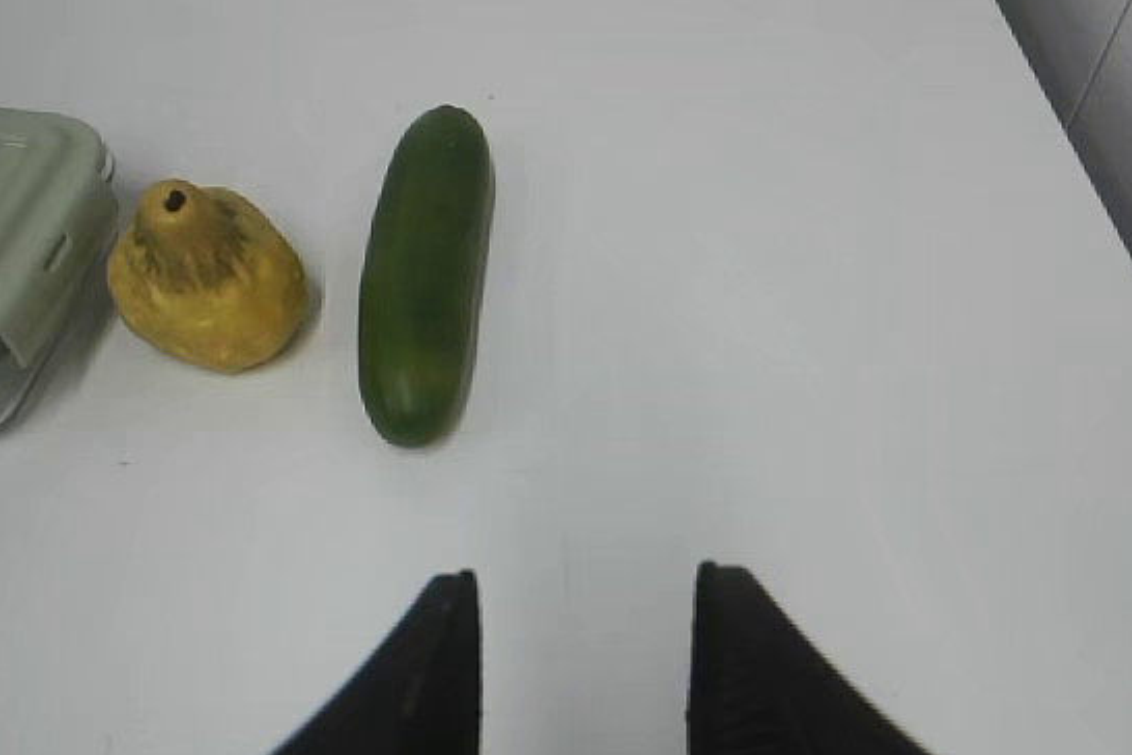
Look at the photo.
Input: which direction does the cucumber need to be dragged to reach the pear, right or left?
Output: Left.
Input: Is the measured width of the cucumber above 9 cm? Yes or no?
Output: No.
